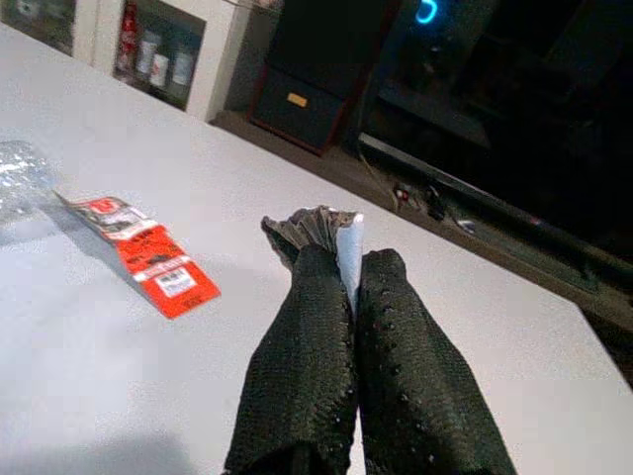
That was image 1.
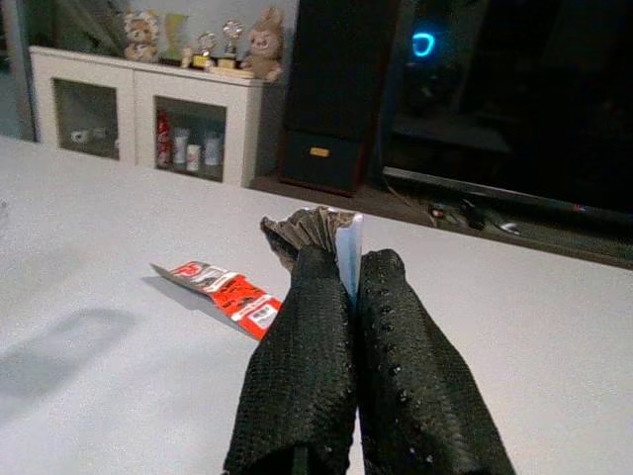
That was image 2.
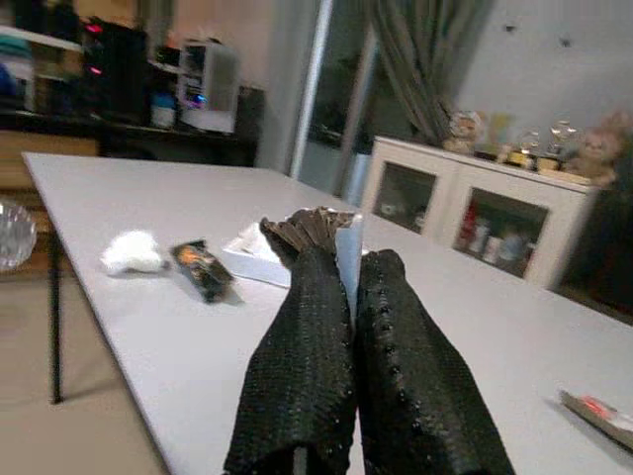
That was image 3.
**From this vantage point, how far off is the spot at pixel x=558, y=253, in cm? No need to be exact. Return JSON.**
{"result_cm": 105}

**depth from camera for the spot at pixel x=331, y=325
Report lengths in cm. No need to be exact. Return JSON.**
{"result_cm": 6}

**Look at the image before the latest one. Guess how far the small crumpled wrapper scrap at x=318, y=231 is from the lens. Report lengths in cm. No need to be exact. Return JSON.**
{"result_cm": 10}

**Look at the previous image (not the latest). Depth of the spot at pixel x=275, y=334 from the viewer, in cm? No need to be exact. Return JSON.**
{"result_cm": 7}

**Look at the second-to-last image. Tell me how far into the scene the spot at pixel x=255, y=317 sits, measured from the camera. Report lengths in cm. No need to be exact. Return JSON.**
{"result_cm": 36}

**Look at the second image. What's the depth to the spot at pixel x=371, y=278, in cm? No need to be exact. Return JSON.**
{"result_cm": 8}

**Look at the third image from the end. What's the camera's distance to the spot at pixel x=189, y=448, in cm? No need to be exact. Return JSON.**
{"result_cm": 21}

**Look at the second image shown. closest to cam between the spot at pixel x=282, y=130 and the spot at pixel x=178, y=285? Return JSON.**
{"result": "spot at pixel x=178, y=285"}

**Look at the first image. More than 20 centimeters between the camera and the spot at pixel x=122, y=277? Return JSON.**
{"result": true}

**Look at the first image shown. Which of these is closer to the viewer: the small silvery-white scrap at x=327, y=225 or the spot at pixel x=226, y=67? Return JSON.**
{"result": "small silvery-white scrap at x=327, y=225"}

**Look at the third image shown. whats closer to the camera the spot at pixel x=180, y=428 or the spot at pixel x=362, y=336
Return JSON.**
{"result": "spot at pixel x=362, y=336"}

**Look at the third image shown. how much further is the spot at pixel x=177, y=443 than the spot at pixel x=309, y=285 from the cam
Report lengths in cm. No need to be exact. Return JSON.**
{"result_cm": 19}

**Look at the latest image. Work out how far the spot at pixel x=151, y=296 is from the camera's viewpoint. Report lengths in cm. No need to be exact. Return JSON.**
{"result_cm": 43}

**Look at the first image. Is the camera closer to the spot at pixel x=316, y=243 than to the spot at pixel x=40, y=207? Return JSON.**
{"result": true}

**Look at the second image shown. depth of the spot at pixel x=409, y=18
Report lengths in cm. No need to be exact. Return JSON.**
{"result_cm": 107}

